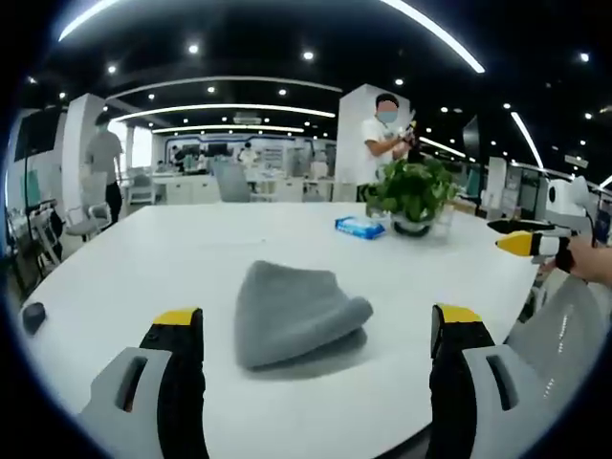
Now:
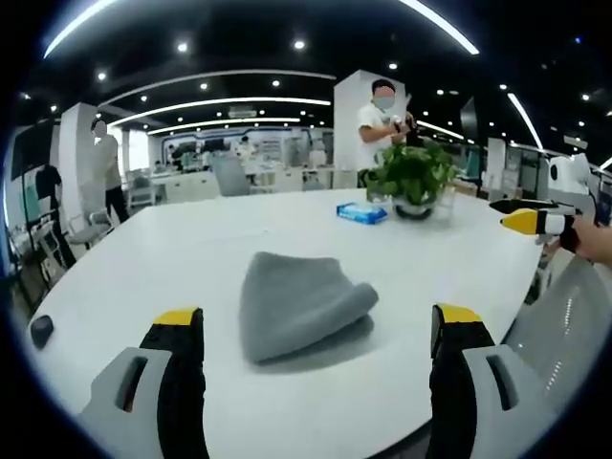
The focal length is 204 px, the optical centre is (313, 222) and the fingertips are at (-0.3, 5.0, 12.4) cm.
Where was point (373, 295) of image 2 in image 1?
[368, 309]
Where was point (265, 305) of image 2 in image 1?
[261, 313]
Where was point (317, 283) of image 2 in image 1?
[313, 294]
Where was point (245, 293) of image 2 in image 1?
[242, 299]
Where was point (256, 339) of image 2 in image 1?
[251, 346]
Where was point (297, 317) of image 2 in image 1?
[293, 327]
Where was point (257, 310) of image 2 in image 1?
[254, 317]
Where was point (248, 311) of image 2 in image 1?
[244, 317]
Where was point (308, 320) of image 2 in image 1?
[303, 330]
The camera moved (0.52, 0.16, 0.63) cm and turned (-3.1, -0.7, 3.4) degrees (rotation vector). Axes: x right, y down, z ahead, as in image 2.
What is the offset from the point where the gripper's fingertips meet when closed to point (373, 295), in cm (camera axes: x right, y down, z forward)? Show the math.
Same point in image 1: (368, 309)
Lens distortion: small
Corrected for the turn = (368, 309) rotated by (3.1, 0.7, -3.4) degrees = (374, 293)
Shift in y = 293 - 295 = -2 px, too small to triangulate
Depth: about 23.7 cm
Right of the camera: about 7.6 cm
Down from the camera: about 9.3 cm
From the fingertips = (right, down, depth) - fingertips = (7.6, 9.3, 23.7) - (-0.3, 5.0, 12.4) = (7.9, 4.3, 11.3) cm
Would closing now pinch that exact spot? no
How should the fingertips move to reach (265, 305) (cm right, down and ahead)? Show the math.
Same point in image 1: (261, 313)
Lens distortion: small
Corrected for the turn = (261, 313) rotated by (3.1, 0.7, -3.4) degrees = (270, 303)
Shift in x = 270 - 265 = 5 px, too small to triangulate
Depth: about 25.5 cm
Right of the camera: about -6.6 cm
Down from the camera: about 11.3 cm
From the fingertips = (right, down, depth) - fingertips = (-6.6, 11.3, 25.5) - (-0.3, 5.0, 12.4) = (-6.3, 6.3, 13.1) cm
Would closing now pinch that exact spot? no
